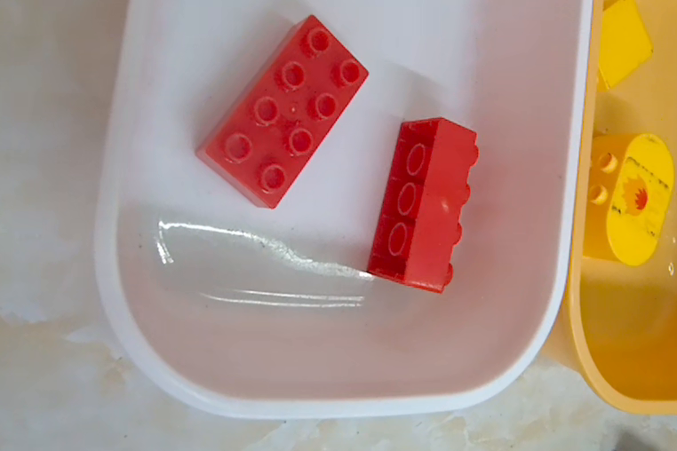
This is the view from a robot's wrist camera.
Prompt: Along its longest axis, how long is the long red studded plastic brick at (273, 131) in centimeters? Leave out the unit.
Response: 6.5

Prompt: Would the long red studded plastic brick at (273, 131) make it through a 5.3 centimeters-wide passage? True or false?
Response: true

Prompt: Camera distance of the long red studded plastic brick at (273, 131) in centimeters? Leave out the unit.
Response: 21.8

